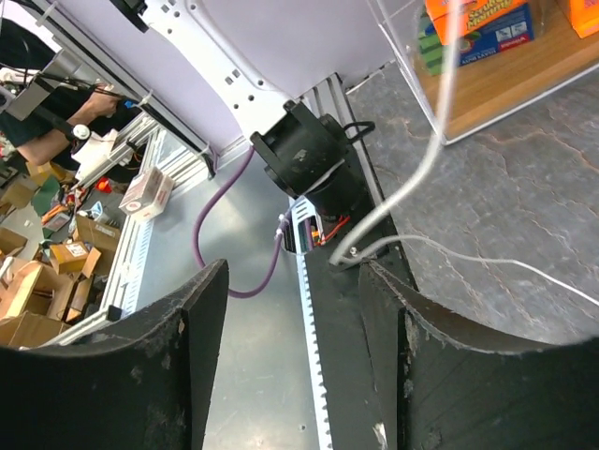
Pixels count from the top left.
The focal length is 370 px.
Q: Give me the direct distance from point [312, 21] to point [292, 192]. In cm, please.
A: 35.9
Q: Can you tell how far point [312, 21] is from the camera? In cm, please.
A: 59.1
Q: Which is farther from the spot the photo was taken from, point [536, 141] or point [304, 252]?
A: point [304, 252]
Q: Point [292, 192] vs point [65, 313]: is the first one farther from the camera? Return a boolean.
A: False
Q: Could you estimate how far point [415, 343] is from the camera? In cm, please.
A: 8.0
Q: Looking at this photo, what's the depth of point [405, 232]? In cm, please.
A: 39.8
